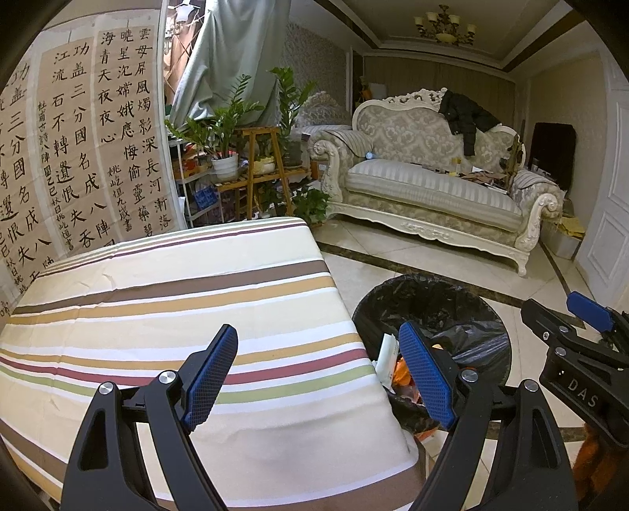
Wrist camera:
**quick check: the spot at pixel (170,102) or the spot at pixel (247,449) closer to cam?**
spot at pixel (247,449)

**quick check: the spot at pixel (278,258) or the spot at pixel (207,362) closer to cam?**
spot at pixel (207,362)

**quick check: the spot at pixel (382,267) or the spot at pixel (379,350) closer to cam?**
spot at pixel (379,350)

